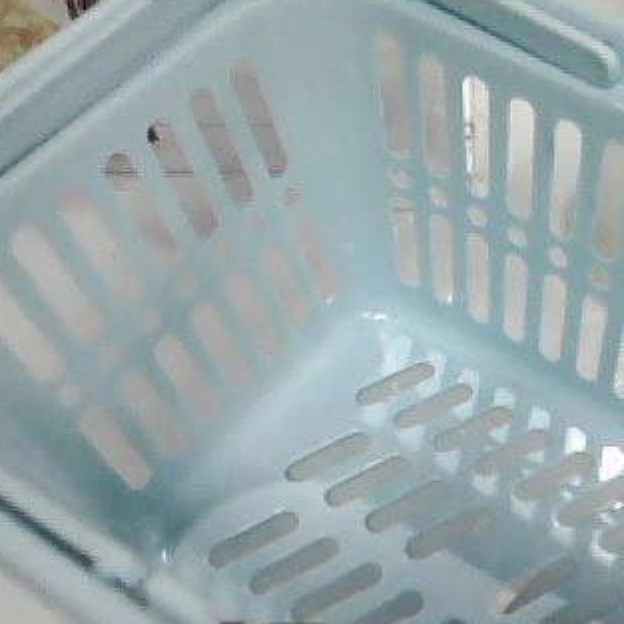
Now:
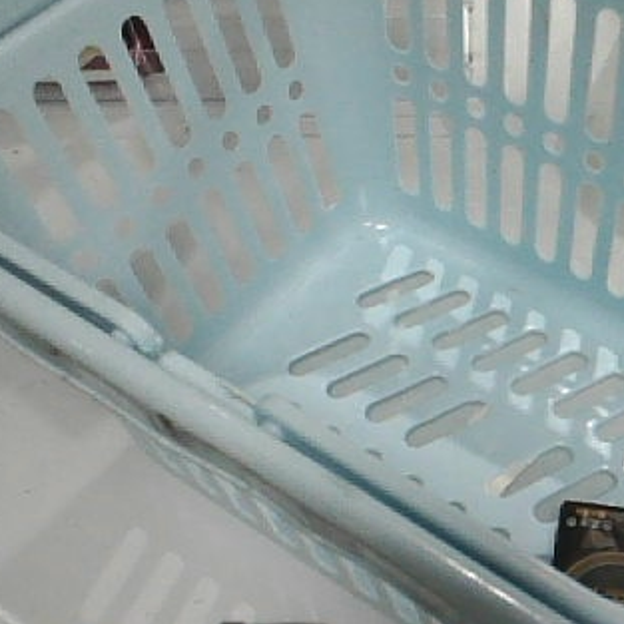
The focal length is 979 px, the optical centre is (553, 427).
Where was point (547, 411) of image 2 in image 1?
[551, 519]
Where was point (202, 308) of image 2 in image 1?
[195, 417]
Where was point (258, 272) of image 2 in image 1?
[253, 373]
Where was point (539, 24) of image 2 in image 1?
[544, 154]
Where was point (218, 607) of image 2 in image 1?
out of view
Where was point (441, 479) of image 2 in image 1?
[442, 594]
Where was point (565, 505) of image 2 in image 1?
out of view
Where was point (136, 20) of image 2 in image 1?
[119, 157]
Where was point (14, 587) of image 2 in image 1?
out of view
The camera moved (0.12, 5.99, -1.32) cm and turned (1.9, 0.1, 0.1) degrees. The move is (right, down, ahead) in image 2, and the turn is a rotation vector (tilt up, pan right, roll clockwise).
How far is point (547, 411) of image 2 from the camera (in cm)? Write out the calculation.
Same point in image 1: (551, 519)
Lens distortion: small
With the camera's turn undone = (551, 519) rotated by (-1.9, -0.1, -0.1) degrees = (549, 552)
Parallax in y = 552 − 411 = 141 px
Pixels from centre = 552 − 427 = 125 px
Depth = (focal length × move down − pixels from centre × move ahead) ÷ parallax = (979 × 5.99 − 125 × (-1.32)) ÷ 141 = (5864.21 − (-165)) ÷ 141 = 6029.21 ÷ 141 = 42.8 cm
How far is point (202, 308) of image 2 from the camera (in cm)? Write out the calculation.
Same point in image 1: (195, 417)
Lens distortion: small
With the camera's turn undone = (195, 417) rotated by (-1.9, -0.1, -0.1) degrees = (193, 450)
Parallax in y = 450 − 308 = 142 px
Pixels from centre = 450 − 427 = 23 px
Depth = (focal length × move down − pixels from centre × move ahead) ÷ parallax = (979 × 5.99 − 23 × (-1.32)) ÷ 142 = (5864.21 − (-30.36)) ÷ 142 = 5894.57 ÷ 142 = 41.5 cm
